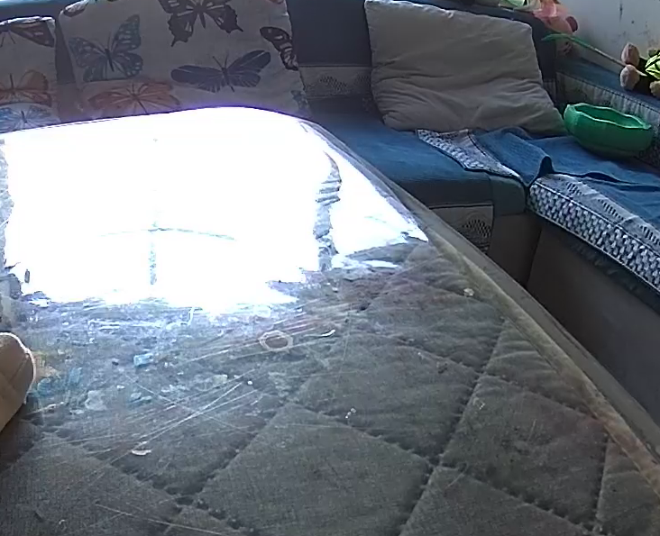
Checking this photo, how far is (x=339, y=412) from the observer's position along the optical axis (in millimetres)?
209

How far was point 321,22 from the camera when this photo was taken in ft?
6.225

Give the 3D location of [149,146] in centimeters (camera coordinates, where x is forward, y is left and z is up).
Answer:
(43.5, 11.8, 8.5)

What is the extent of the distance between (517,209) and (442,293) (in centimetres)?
133.7

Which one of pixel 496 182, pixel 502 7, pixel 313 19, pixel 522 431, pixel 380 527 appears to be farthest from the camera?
pixel 502 7

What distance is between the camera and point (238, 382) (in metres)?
0.217

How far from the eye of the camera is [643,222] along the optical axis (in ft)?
4.431

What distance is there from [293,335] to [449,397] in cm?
6.2

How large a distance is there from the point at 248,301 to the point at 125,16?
156.8 centimetres

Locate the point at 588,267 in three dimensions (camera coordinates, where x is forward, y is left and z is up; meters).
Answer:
(1.433, -0.582, 0.022)

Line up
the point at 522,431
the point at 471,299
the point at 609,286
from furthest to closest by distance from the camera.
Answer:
the point at 609,286
the point at 471,299
the point at 522,431

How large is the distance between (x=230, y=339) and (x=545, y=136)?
6.000 feet

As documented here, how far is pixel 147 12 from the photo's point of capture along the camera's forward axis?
5.298ft

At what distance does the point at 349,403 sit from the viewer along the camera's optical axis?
21.4 cm

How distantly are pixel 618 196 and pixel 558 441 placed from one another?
142.7cm

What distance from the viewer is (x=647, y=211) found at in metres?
1.421

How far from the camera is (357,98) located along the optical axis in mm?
1987

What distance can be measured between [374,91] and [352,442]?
1.848 metres

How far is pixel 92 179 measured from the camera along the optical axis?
1.242 feet

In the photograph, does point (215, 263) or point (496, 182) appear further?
point (496, 182)

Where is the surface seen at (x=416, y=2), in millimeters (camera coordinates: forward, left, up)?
(1990, -293, 843)

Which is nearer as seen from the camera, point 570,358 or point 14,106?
point 570,358

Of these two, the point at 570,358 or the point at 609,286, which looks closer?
the point at 570,358
